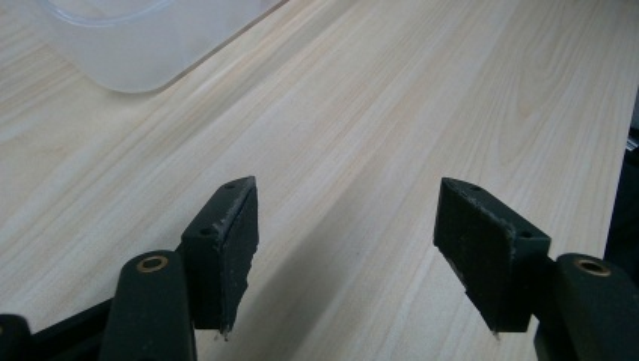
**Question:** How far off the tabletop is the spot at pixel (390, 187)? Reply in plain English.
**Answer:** The spot at pixel (390, 187) is 0 mm above the tabletop.

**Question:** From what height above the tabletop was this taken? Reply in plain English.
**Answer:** The camera is 142 mm above the tabletop.

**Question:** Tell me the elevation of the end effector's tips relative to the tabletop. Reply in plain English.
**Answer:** The tool tip's height over the tabletop is 39 mm.

